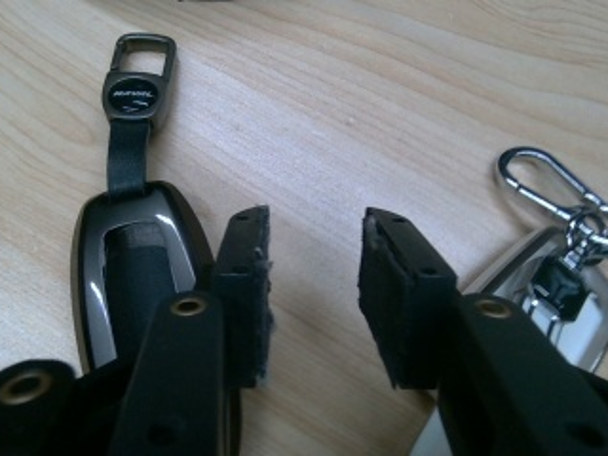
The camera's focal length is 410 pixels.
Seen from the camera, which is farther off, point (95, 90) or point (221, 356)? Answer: Point (95, 90)
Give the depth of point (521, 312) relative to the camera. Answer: Roughly 73 millimetres
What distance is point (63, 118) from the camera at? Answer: Roughly 140 millimetres
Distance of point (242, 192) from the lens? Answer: Roughly 140 millimetres
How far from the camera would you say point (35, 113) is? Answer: Roughly 139 millimetres
